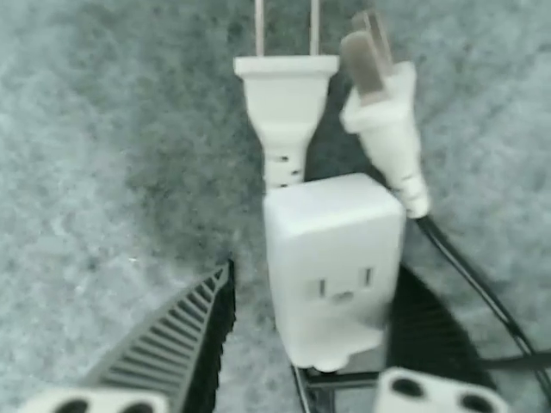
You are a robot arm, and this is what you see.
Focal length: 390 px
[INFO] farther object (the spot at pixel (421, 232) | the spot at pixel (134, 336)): The spot at pixel (421, 232).
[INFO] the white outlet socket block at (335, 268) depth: 9 cm.
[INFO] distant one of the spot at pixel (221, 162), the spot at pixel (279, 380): The spot at pixel (279, 380).
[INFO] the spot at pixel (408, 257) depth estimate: 12 cm.
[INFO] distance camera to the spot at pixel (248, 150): 11 cm.
